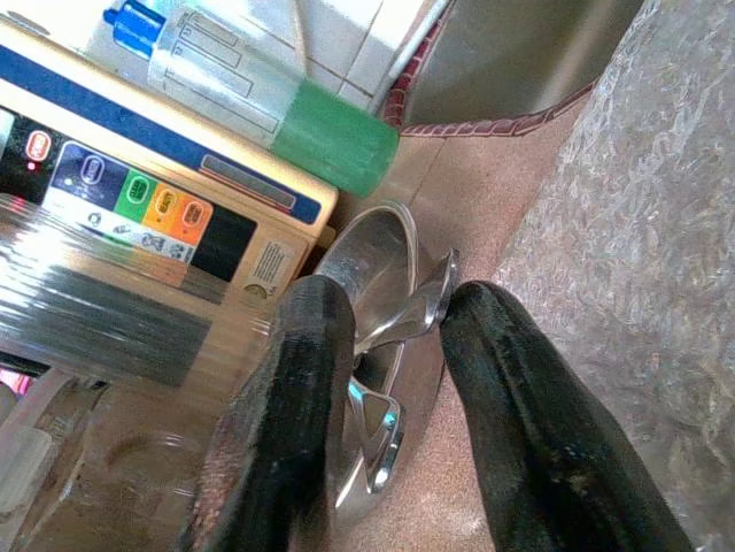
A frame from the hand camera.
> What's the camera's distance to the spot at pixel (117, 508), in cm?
That's 24.0 cm.
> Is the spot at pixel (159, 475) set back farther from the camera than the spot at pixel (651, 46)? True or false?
True
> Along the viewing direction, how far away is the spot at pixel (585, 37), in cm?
The camera is 43.4 cm from the spot at pixel (585, 37).
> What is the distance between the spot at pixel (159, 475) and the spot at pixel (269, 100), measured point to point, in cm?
It's about 24.5 cm.
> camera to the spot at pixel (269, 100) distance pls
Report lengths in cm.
The spot at pixel (269, 100) sits about 31.6 cm away.
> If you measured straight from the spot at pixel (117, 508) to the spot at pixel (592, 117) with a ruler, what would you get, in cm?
My estimate is 27.9 cm.
